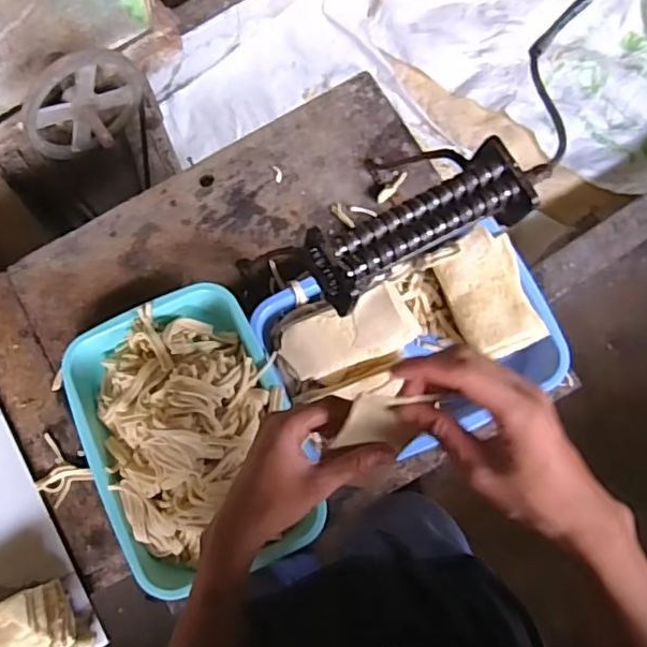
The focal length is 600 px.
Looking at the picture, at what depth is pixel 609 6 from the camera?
5.983 ft

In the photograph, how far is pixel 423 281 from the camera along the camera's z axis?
2.349 ft

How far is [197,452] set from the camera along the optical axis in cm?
58.0

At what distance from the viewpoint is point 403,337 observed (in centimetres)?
67.6

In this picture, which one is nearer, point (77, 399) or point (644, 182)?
point (77, 399)

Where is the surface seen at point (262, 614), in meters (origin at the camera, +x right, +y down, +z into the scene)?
(-0.060, 0.276, 0.552)

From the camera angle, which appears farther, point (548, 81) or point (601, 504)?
point (548, 81)

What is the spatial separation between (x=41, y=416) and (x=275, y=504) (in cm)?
37.9

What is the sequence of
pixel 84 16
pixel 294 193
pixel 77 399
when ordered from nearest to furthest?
pixel 77 399 < pixel 294 193 < pixel 84 16

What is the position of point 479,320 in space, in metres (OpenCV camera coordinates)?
(0.162, -0.001, 0.680)

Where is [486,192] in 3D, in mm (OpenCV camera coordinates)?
(126, -103, 514)

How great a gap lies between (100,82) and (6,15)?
7.26 inches

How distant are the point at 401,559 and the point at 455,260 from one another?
0.343 m

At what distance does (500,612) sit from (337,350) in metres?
0.296

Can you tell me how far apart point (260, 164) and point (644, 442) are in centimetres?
137.9

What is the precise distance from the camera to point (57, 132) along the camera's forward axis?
979 mm

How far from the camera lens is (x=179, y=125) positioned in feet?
5.494

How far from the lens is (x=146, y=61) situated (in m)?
1.007

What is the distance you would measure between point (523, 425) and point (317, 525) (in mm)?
326

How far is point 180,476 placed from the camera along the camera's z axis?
60.3 centimetres

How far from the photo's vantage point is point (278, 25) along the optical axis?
1.686 meters

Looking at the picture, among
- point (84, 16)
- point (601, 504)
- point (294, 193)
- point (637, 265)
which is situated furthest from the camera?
point (637, 265)

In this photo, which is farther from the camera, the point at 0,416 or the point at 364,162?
the point at 364,162
